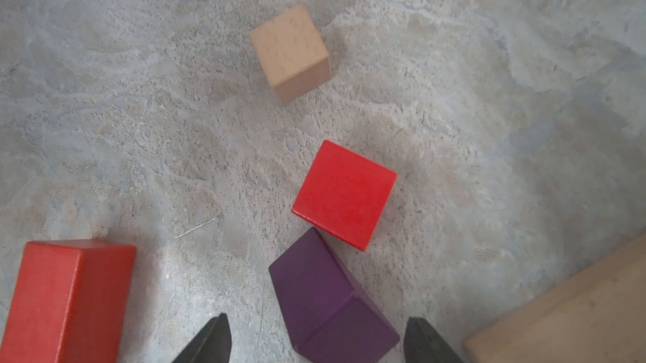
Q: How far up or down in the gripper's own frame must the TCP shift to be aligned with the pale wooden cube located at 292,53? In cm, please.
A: 7.4 cm up.
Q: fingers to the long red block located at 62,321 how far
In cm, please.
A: ~10.4 cm.
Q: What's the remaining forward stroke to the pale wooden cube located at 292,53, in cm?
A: ~7.0 cm.
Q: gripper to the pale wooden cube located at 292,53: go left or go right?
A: Left.
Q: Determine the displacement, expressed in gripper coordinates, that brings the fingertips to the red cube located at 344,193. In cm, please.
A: 0.8 cm right, 3.3 cm up, 2.5 cm forward.
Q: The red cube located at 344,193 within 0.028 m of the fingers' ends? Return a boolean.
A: False
